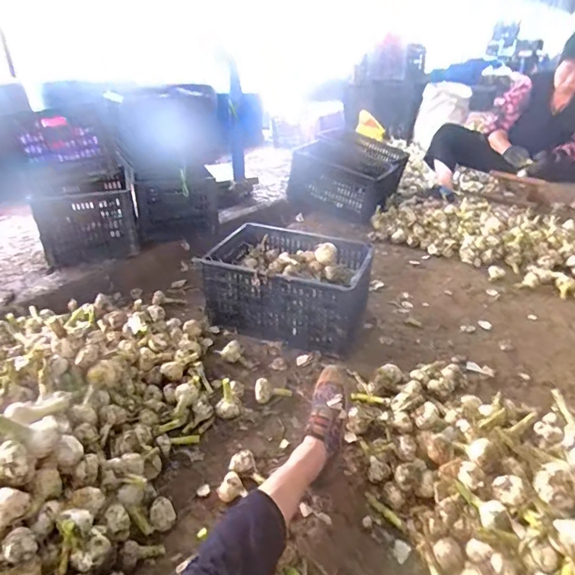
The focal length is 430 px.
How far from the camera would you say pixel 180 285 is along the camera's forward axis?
1.55 metres

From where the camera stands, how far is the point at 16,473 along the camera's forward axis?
0.65 m

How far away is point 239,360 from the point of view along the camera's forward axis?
3.879ft

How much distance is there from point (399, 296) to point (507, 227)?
2.182 feet

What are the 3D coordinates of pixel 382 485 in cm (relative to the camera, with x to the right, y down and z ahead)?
(18.8, 39.2, 85.0)

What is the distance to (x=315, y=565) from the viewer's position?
2.410ft

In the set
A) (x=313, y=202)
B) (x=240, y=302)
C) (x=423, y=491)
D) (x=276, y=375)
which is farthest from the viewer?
(x=313, y=202)

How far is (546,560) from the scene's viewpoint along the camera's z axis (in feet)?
2.13

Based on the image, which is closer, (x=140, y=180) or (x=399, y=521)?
(x=399, y=521)

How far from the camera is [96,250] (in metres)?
1.58

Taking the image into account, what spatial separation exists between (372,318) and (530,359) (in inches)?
18.33

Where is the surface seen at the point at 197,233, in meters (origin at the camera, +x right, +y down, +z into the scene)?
(-0.346, -0.210, 1.657)

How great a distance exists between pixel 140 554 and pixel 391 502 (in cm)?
45.6

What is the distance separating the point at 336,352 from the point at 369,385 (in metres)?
0.17

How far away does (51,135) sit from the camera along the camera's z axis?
144.0cm

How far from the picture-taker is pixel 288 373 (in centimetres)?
115.1

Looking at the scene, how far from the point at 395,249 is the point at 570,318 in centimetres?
69.6

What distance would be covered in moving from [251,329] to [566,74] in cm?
210.3

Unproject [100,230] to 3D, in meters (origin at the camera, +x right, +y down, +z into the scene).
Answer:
(-0.682, -0.206, 1.567)

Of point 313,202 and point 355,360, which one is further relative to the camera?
point 313,202

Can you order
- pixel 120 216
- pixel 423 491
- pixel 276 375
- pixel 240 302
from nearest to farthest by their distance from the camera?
pixel 423 491, pixel 276 375, pixel 240 302, pixel 120 216

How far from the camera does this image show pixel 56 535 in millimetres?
655

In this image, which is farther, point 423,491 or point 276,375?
point 276,375
